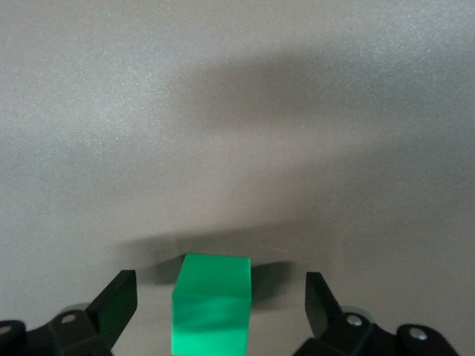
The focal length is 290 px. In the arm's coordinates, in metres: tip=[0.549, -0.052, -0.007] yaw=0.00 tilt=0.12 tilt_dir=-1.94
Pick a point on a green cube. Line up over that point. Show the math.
Green cube: pixel (211, 293)
Going straight down, the gripper lands at: (221, 289)
Error right in the picture ≈ 0.000 m
Error up in the picture ≈ 0.020 m
Picture right, in the arm's axes = (cos(yaw), sin(yaw)) = (cos(0.00), sin(0.00)) = (1.000, 0.000)
Picture up, in the arm's axes = (-sin(yaw), cos(yaw)) = (0.000, 1.000)
Move = error right × picture right + error up × picture up = 0.000 × (1.000, 0.000) + 0.020 × (0.000, 1.000) = (0.000, 0.020) m
New position = tip + move = (0.549, -0.052) + (0.000, 0.020) = (0.549, -0.032) m
Length of the move = √(0.000² + 0.020²) = 0.02000 m
Lined up to begin with (within 0.02 m)? 0.02000 ≥ 0.02, so no
